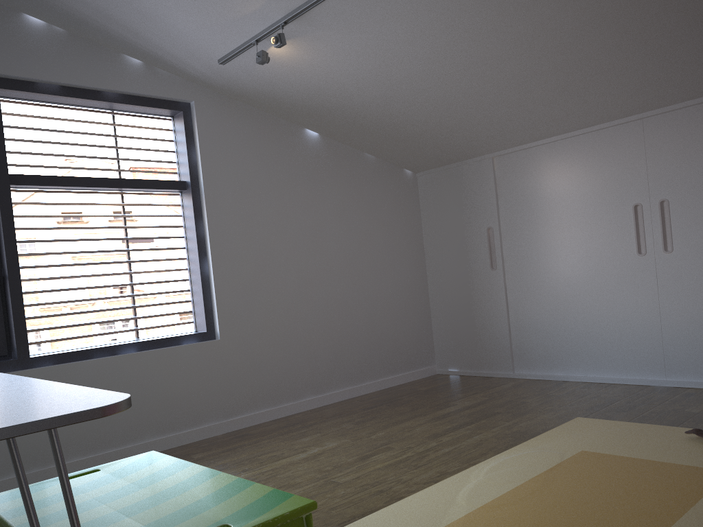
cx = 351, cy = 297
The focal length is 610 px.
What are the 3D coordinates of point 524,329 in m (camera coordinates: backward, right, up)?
(-4.68, 1.33, -0.25)

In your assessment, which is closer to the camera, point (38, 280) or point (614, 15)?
point (614, 15)

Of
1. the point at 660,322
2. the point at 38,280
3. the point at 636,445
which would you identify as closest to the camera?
the point at 636,445

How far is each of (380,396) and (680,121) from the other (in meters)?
2.70

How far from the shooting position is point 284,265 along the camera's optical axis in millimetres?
4281

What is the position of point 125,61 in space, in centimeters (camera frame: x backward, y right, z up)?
(-358, -133, 139)

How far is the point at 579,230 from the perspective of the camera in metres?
4.28

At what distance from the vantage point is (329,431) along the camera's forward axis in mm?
3654

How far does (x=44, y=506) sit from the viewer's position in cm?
146

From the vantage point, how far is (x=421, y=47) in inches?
129

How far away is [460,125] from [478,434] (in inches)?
85.8

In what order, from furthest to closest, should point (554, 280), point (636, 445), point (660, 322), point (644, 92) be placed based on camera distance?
point (554, 280)
point (660, 322)
point (644, 92)
point (636, 445)

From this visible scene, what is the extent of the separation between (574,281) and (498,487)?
2.34 m

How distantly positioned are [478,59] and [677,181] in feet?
4.98

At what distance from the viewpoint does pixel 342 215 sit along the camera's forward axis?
4.68 meters

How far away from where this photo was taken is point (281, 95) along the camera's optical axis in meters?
3.97

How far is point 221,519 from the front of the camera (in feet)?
4.11

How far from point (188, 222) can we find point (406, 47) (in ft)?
5.70

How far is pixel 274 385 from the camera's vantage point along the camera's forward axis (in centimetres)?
417

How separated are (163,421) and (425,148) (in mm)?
2763

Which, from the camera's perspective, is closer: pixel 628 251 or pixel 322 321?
pixel 628 251

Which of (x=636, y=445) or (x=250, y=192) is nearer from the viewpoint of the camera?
(x=636, y=445)

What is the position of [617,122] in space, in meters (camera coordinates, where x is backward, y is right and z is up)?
(-3.99, 1.75, 1.15)
